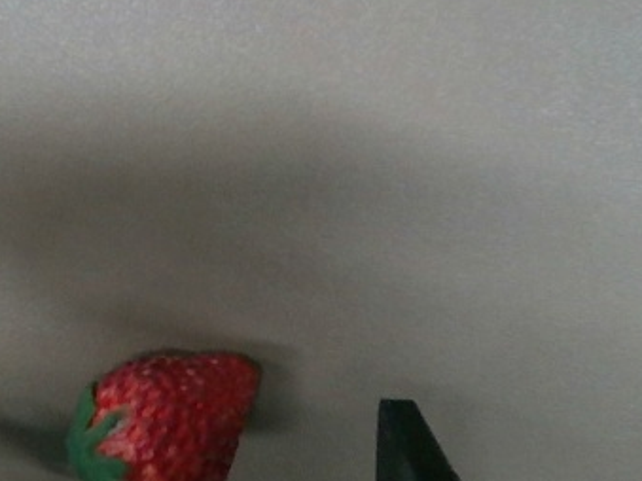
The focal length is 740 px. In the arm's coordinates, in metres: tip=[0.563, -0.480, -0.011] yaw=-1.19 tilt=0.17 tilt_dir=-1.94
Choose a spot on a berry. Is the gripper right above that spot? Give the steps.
Berry: at (163, 432)
Where the gripper would land: (166, 416)
Gap right in the picture ~ -0.001 m
Gap up in the picture ~ 0.012 m, after correcting for the viewing angle (in raw pixels, the point is below the landing spot)
Picture right, in the arm's axes = (cos(yaw), sin(yaw)) = (cos(-1.19), sin(-1.19)) = (0.372, -0.928)
Picture up, in the arm's axes = (-sin(yaw), cos(yaw)) = (0.928, 0.372)
Move = gap right * picture right + gap up * picture up = -0.001 * (0.372, -0.928) + 0.012 * (0.928, 0.372) = (0.011, 0.005) m
Target = tip + move = (0.563, -0.480) + (0.011, 0.005) = (0.574, -0.475) m
Distance to move = sqrt(0.011**2 + 0.005**2) = 0.012 m
Lined up (within 0.02 m)? 0.012 < 0.02, so yes
